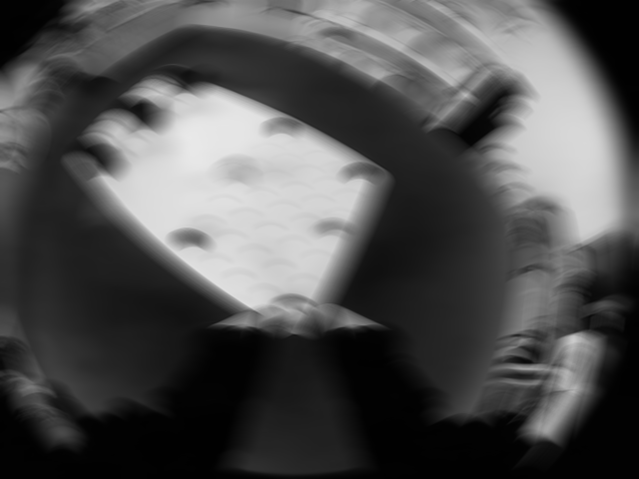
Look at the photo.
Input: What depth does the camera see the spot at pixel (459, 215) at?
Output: It's about 215 millimetres away.
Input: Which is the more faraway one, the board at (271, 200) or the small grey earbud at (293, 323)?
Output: The board lies farther out.
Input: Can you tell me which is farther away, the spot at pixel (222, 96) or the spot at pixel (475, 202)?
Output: It would be the spot at pixel (475, 202).
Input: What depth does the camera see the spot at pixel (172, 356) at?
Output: Depth: 110 millimetres.
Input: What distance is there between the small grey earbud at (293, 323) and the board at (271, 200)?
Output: Roughly 90 millimetres.
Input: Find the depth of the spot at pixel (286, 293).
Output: Maybe 139 millimetres.
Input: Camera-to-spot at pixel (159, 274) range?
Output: I'd estimate 123 millimetres.
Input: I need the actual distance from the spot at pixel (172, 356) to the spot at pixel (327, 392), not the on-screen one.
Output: It comes to 120 millimetres.
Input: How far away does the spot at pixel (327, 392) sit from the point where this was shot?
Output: Roughly 129 millimetres.
